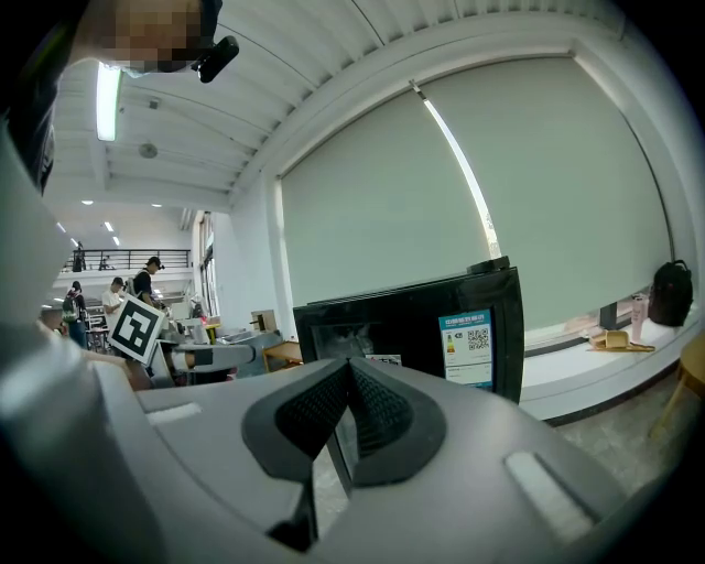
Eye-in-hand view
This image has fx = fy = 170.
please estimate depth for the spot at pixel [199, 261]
16 feet
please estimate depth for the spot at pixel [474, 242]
3 feet
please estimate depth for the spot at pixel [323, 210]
5 feet
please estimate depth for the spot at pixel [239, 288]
7 feet
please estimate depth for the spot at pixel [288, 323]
5 feet
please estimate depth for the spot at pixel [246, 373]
4 feet
